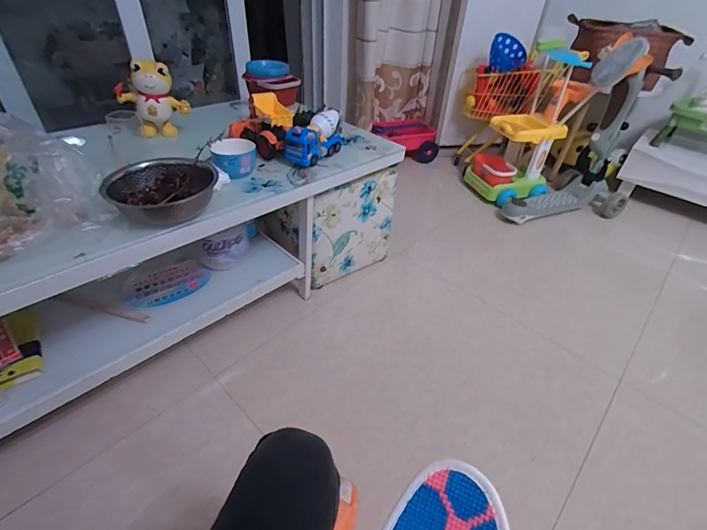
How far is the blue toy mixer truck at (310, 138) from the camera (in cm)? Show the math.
Edge pixels: (283, 155), (341, 122)
Actual span ≈ 18.6 cm
Apparent span = √((341 − 283)² + (155 − 122)²) = 67 px
Focal length ≈ 380 px
Depth = focal length × actual span ÷ apparent span = 380 × 18.6 ÷ 67 = 105.5 cm
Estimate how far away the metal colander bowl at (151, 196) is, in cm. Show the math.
Edge pixels: (98, 188), (216, 184)
Actual span ≈ 24.3 cm
Apparent span = √((216 − 98)² + (188 − 184)²) = 118 px
Depth = focal length × actual span ÷ apparent span = 380 × 24.3 ÷ 118 = 78.3 cm
